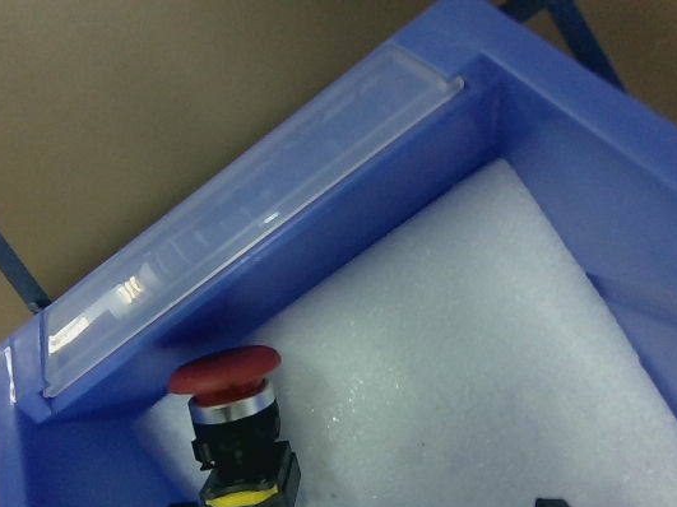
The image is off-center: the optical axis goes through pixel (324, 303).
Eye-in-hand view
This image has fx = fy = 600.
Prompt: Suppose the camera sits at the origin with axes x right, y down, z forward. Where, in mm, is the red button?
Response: (-30, 22, 185)

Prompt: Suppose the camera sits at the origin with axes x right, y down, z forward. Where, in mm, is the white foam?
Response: (49, 27, 215)

